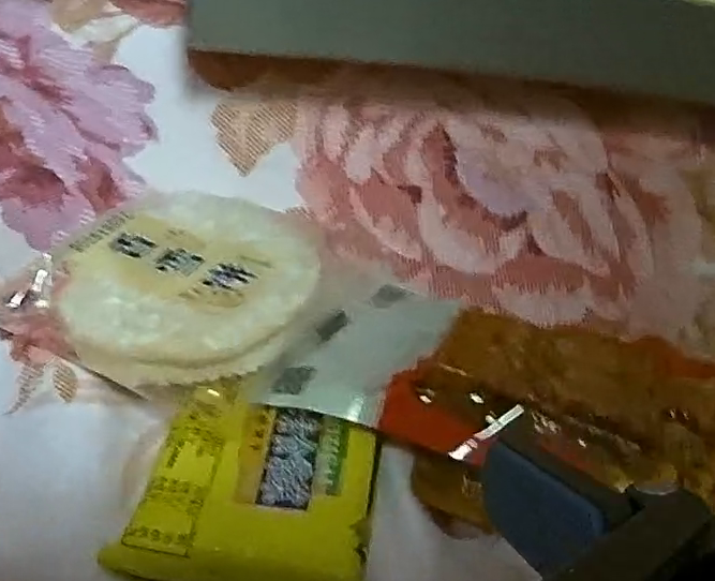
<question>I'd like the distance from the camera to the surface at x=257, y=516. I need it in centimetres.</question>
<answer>Roughly 16.4cm from the viewpoint.</answer>
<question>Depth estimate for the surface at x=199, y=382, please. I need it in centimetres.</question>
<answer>18.9cm or so.</answer>
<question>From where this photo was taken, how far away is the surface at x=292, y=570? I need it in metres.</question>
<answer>Maybe 0.155m.</answer>
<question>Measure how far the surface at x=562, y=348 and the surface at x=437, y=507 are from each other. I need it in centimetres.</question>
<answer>5.2cm or so.</answer>
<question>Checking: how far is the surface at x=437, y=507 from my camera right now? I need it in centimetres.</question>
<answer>Roughly 18.4cm.</answer>
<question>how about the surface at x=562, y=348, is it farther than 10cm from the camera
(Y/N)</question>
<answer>Y</answer>
